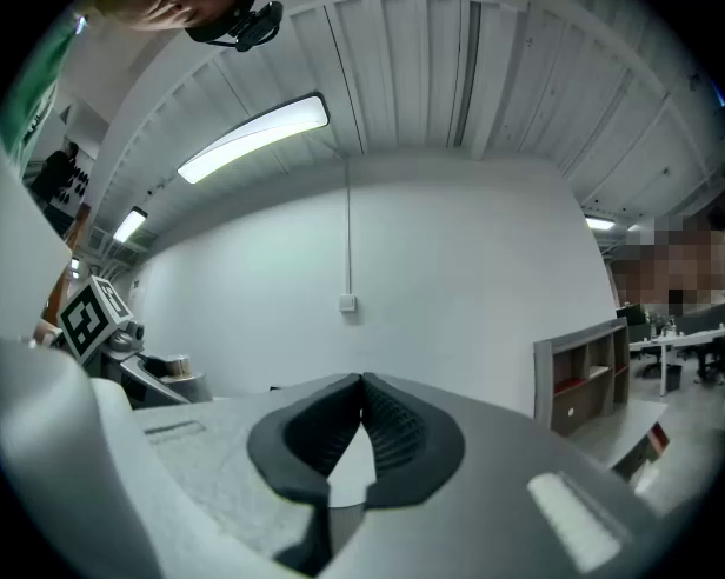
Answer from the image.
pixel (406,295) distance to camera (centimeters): 92
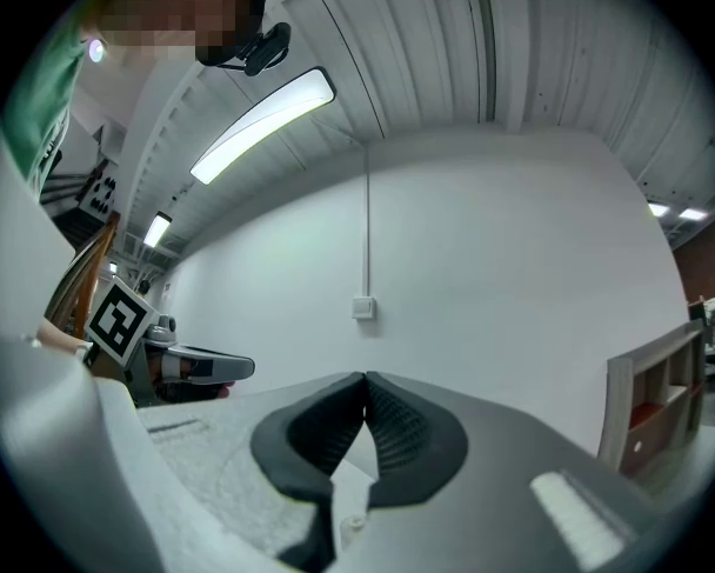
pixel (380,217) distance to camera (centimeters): 86
